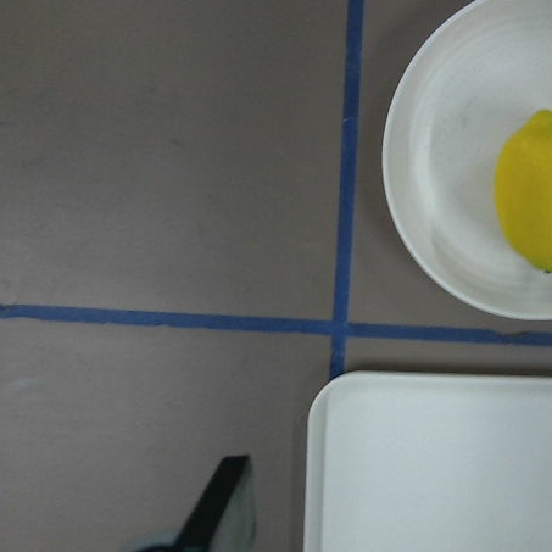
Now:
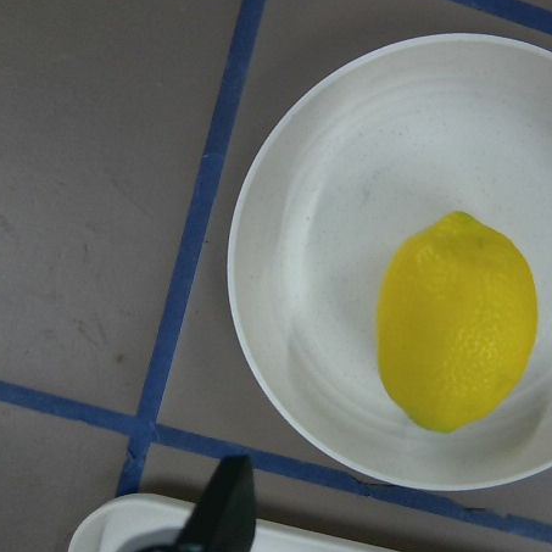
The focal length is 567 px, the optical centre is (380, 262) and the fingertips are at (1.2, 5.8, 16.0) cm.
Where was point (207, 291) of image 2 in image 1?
[364, 218]
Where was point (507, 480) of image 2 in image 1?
out of view
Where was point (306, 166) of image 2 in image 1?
[419, 109]
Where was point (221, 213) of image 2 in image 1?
[364, 158]
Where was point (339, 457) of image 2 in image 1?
[488, 308]
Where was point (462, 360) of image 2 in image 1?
out of view
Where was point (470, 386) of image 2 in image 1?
out of view
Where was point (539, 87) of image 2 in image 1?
out of view
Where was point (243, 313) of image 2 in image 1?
[401, 222]
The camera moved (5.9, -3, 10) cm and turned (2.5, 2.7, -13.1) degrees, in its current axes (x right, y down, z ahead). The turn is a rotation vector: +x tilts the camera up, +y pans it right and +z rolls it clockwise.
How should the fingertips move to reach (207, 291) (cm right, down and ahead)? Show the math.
In image 1: (364, 218)
Lens distortion: small
Corrected for the turn = (364, 218) rotated by (-2.5, -2.7, 13.1) degrees = (345, 237)
Shift in x = 345 − 207 = 138 px
Pixels from centre = 345 − 380 = -35 px
Depth = (focal length × move right − pixels from centre × move ahead) / shift = (567 × 5.9 − (-35) × 10) / 138 = (3345.3 − (-350)) / 138 = 3695.3 / 138 = 26.8 cm
Right of the camera = (x − centre x) × depth / focal length = (207 − 380) × 26.8 / 567 = -8.2 cm
Down from the camera = (y − centre y) × depth / focal length = (291 − 262) × 26.8 / 567 = 1.4 cm
From the fingertips = (right, down, depth) − fingertips = (-8.2, 1.4, 26.8) − (1.2, 5.8, 16.0) = (-9.4, -4.4, 10.8) cm
Between the fingers? no
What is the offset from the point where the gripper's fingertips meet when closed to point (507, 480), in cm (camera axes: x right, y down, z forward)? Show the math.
In image 1: out of view, so can't triangulate
Estimated depth ≈ 25.6 cm
Right of the camera = (x − centre x) × depth / focal length = (507 − 380) × 25.6 / 567 = 5.7 cm
Down from the camera = (y − centre y) × depth / focal length = (480 − 262) × 25.6 / 567 = 9.8 cm
From the fingertips = (right, down, depth) − fingertips = (5.7, 9.8, 25.6) − (1.2, 5.8, 16.0) = (4.5, 4.0, 9.6) cm
Between the fingers? no
